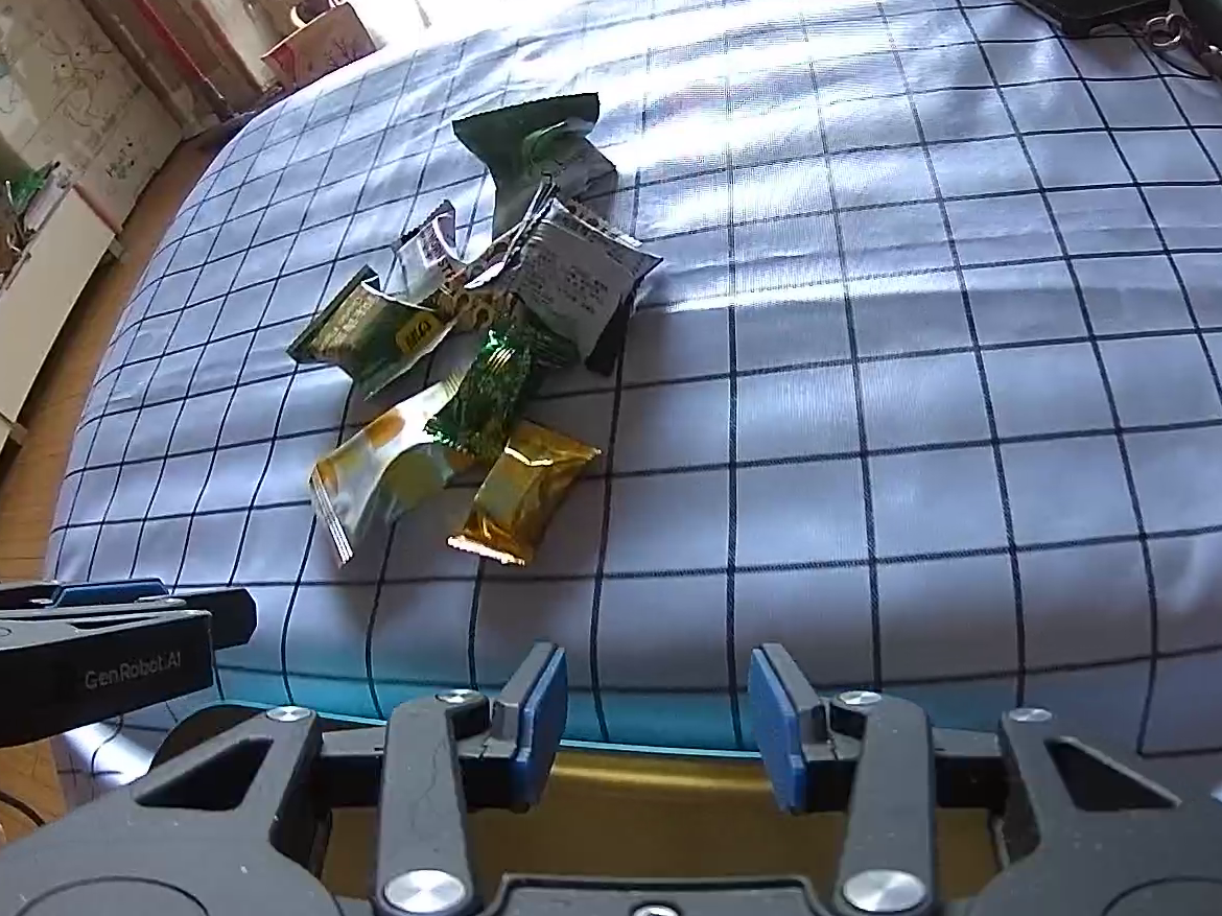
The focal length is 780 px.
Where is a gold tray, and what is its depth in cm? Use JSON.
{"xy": [651, 776], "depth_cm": 21.1}
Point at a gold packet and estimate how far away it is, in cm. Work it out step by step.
Position in the image: (525, 493)
Edges: (487, 474), (553, 515)
Size in pixels = √((553 − 487)² + (515 − 474)²) = 78 px
True size ≈ 2.5 cm
Depth = focal length × true size ÷ size in pixels = 780 × 2.5 ÷ 78 = 25.0 cm
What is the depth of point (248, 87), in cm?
219.6
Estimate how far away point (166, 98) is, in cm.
219.3
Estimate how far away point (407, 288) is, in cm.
33.6
